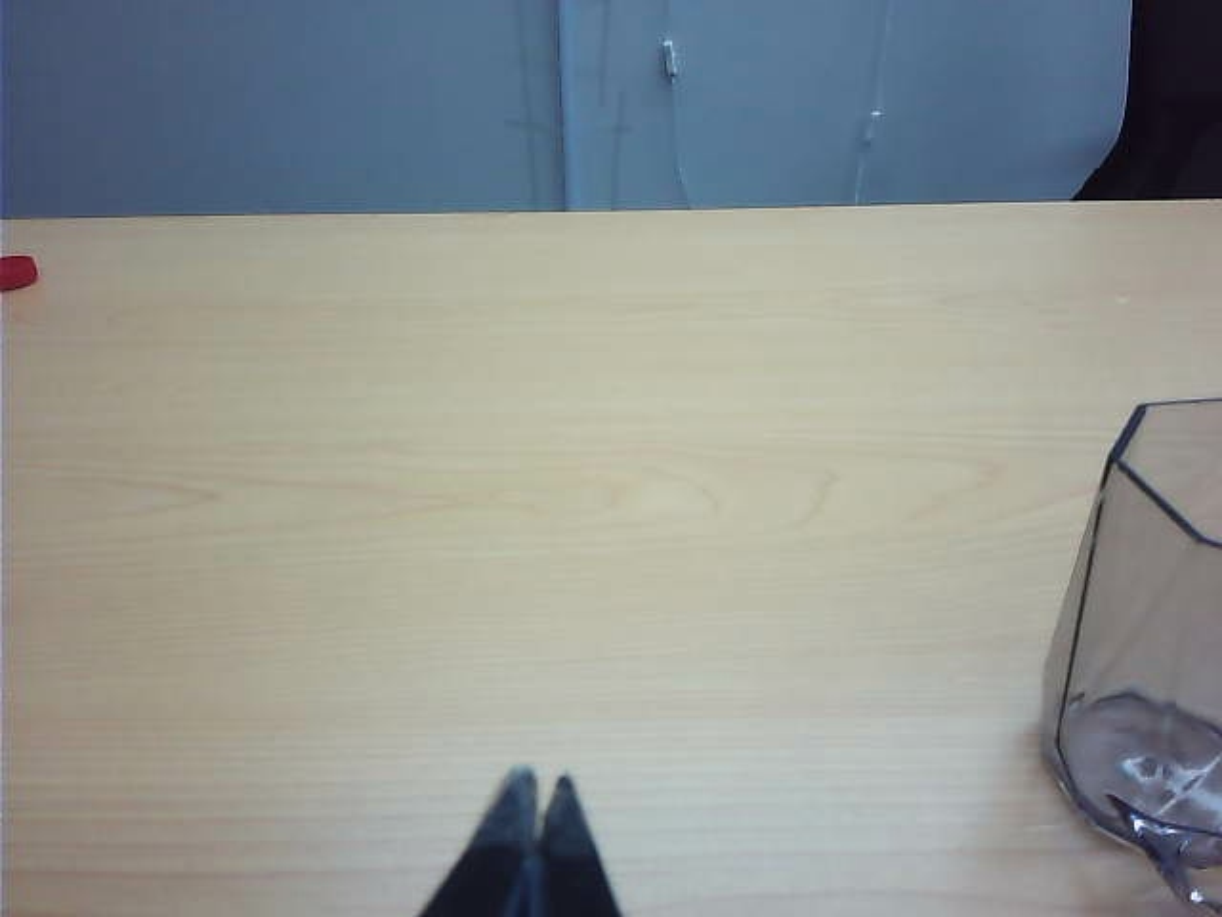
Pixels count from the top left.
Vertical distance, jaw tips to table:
13.0 centimetres
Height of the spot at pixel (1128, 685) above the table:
5.4 centimetres
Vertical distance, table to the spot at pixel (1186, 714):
6.0 centimetres
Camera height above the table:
21.4 centimetres
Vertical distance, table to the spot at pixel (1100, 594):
6.8 centimetres
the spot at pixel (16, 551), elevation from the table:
0.0 centimetres
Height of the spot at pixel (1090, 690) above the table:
4.1 centimetres
